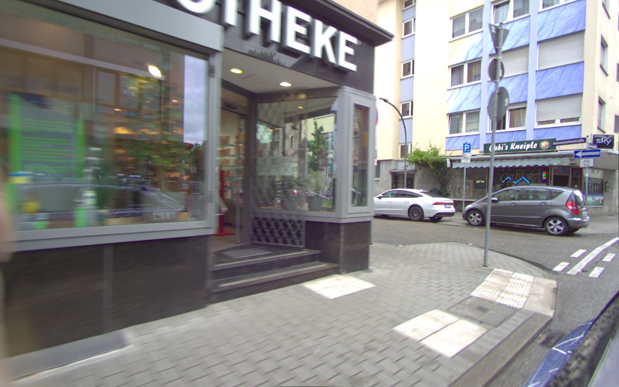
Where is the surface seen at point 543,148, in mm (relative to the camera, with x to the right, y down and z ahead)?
(10712, -1792, 14420)

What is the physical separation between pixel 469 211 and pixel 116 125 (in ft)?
41.6

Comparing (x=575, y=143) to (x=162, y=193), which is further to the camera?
(x=575, y=143)

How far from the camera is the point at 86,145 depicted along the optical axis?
3408 mm

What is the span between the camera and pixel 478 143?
17766 millimetres

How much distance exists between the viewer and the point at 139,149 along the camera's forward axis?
12.2ft

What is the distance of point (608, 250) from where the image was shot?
24.8 feet

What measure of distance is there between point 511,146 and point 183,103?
16358 millimetres

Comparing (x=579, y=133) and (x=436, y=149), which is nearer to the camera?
(x=579, y=133)

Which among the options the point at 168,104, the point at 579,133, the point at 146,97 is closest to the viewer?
the point at 146,97

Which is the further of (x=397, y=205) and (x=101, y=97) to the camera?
(x=397, y=205)

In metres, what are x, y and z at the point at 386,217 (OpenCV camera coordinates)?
(4.08, 1.33, 16.14)

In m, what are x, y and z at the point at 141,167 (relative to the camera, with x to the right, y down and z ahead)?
(-1.81, -0.24, 3.53)

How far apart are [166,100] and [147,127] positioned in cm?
35

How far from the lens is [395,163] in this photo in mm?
22426

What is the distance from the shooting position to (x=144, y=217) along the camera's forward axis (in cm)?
654

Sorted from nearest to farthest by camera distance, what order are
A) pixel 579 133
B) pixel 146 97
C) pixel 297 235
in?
pixel 146 97
pixel 297 235
pixel 579 133

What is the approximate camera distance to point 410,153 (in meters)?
19.8

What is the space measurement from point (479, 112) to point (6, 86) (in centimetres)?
2019

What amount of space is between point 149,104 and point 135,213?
3867mm

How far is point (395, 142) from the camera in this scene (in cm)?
2235

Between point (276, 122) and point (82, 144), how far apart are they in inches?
114

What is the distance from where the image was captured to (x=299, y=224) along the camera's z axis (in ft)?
16.9
